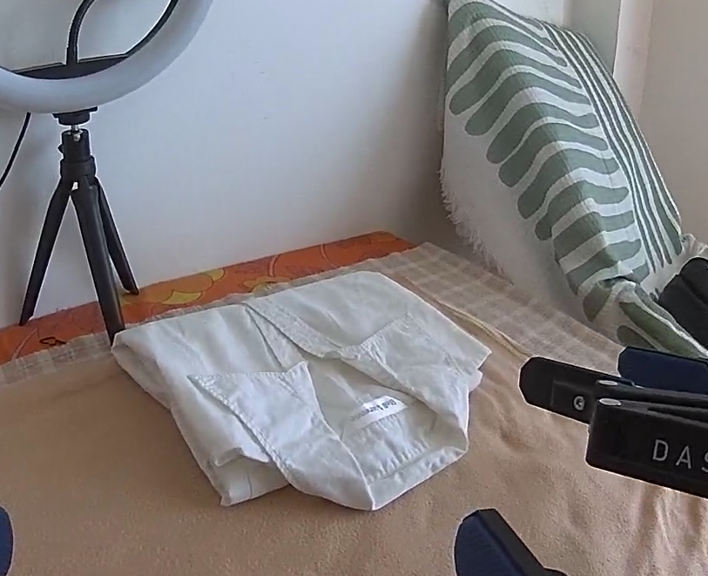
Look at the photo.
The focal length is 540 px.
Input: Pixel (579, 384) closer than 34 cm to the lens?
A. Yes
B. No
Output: A.
